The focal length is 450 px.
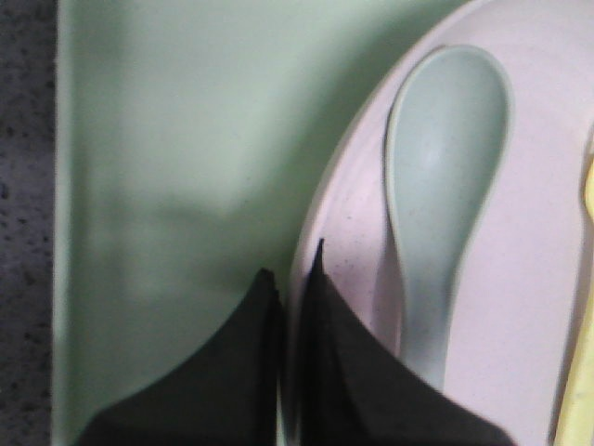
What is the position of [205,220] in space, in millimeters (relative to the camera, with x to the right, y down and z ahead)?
(-26, 5, 129)

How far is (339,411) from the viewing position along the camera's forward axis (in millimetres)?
67

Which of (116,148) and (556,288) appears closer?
(116,148)

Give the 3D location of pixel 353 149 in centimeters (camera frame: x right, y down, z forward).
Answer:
(1.7, -1.6, 13.7)

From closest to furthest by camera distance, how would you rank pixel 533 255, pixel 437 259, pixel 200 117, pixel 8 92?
pixel 8 92 → pixel 200 117 → pixel 437 259 → pixel 533 255

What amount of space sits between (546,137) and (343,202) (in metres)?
0.100

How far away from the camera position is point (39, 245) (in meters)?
0.110

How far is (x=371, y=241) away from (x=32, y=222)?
0.097 metres

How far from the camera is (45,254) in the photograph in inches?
4.38

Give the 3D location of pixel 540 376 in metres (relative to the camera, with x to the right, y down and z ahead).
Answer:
(0.107, 0.077, 0.202)

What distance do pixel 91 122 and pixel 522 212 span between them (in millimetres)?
162

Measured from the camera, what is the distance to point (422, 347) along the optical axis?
0.547ft

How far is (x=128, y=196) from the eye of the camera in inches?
4.66

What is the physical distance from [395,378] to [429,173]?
3.82 inches

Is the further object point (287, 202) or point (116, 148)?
point (287, 202)

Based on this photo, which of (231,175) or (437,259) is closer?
(231,175)

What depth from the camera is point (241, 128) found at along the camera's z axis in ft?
0.442

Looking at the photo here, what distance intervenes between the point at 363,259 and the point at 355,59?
0.068 m

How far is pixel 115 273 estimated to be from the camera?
11.7 centimetres

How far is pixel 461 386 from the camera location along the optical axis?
180 mm

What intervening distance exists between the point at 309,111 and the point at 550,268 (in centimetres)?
13.2

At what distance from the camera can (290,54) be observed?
14.3 centimetres

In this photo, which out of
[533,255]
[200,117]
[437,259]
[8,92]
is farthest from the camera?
[533,255]
